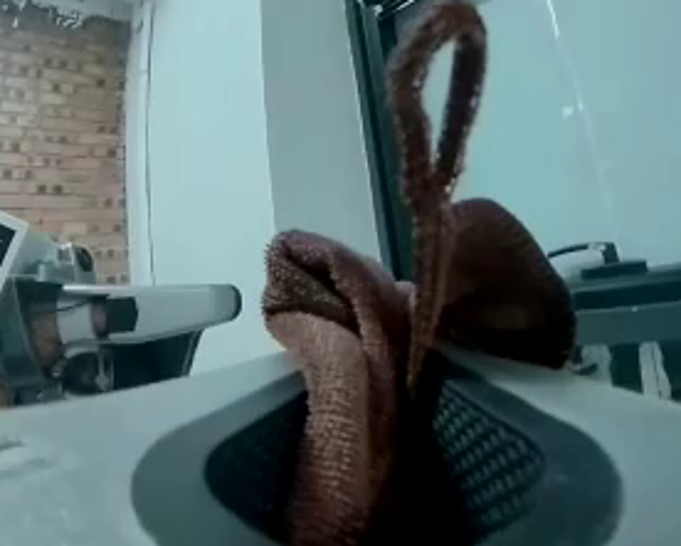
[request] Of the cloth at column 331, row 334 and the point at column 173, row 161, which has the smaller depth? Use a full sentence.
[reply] Depth-wise, of the cloth at column 331, row 334 and the point at column 173, row 161, the nearer is the cloth at column 331, row 334.
